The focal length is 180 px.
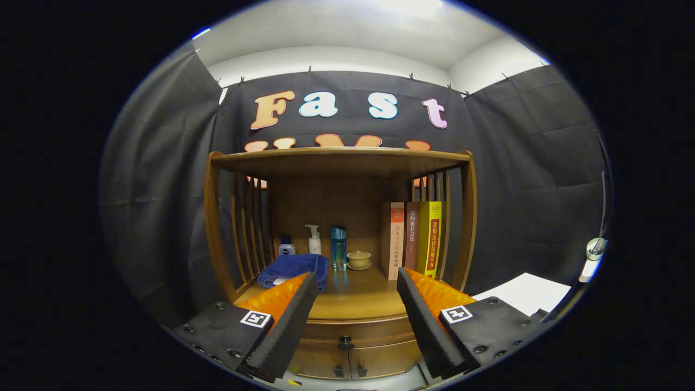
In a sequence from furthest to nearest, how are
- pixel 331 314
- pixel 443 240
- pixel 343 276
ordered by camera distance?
pixel 343 276, pixel 443 240, pixel 331 314

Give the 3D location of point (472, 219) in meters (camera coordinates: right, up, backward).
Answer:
(0.252, -0.041, -0.315)

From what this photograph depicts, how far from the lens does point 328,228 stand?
65.0 centimetres

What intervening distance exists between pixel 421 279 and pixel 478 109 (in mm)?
1548

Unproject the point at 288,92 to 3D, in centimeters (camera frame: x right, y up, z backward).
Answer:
(-42.0, 82.2, -88.6)

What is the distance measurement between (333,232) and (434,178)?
0.381 m

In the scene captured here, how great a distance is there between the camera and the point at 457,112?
1001 mm

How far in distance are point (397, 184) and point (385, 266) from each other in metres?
0.354

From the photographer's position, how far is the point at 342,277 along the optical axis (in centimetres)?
53.7

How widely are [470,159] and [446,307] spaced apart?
0.381 m

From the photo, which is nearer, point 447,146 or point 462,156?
point 462,156

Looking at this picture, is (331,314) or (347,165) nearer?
(331,314)

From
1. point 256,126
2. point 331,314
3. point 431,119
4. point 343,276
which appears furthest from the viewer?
point 431,119

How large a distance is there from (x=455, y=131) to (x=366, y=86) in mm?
713

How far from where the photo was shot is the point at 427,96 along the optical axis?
1.002 metres

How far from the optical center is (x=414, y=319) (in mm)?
78

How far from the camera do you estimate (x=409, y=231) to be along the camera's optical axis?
0.500 metres

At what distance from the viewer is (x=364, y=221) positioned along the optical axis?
662 mm

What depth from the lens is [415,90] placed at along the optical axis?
3.267 ft

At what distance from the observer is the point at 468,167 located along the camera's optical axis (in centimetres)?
33.3

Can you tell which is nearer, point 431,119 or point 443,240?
point 443,240

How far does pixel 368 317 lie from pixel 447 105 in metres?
1.501

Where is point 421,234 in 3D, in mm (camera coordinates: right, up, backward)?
(199, -108, -487)
